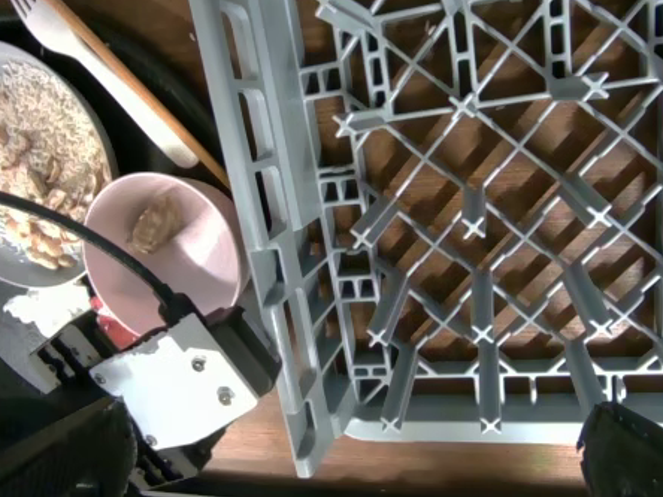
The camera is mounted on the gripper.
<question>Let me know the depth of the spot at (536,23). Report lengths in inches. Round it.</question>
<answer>10</answer>
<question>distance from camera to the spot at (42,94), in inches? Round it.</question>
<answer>14</answer>
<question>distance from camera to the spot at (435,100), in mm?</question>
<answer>281</answer>
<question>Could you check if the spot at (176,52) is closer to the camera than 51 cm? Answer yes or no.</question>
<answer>Yes.</answer>
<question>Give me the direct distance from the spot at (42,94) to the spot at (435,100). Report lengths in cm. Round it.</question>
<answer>28</answer>
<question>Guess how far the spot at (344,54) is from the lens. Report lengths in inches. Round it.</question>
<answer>11</answer>
